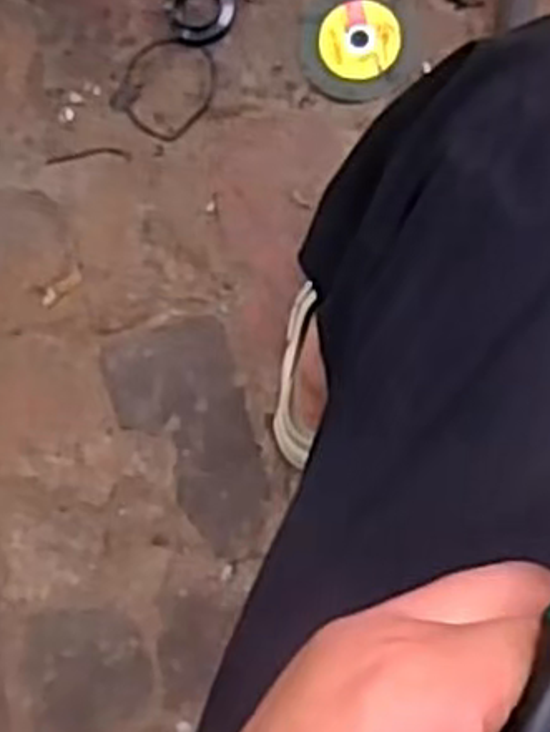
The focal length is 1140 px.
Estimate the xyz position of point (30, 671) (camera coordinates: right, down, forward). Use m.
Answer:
(-0.200, 0.251, 0.933)

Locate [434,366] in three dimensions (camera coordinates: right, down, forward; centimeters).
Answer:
(6.1, 0.0, 43.4)

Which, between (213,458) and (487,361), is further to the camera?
(213,458)

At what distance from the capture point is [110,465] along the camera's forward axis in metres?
0.950

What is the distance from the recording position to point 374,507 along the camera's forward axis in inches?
17.28

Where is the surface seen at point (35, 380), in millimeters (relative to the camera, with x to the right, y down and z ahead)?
(-200, 13, 967)

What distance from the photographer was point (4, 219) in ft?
3.245

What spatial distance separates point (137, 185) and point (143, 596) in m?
0.342

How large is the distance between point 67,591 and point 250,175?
1.237 ft

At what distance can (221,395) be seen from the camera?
3.086 feet

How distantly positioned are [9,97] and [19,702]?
1.671 feet

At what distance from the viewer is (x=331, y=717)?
23.1 centimetres

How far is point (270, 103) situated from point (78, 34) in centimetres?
17.9

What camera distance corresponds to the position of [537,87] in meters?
0.434

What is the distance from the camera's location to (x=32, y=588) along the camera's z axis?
95.4 cm

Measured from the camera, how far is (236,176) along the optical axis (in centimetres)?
95.5

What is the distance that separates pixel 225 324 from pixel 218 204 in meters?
0.100

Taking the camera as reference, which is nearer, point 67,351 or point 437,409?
point 437,409

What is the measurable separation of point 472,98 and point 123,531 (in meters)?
0.580

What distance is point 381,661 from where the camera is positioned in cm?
23.5
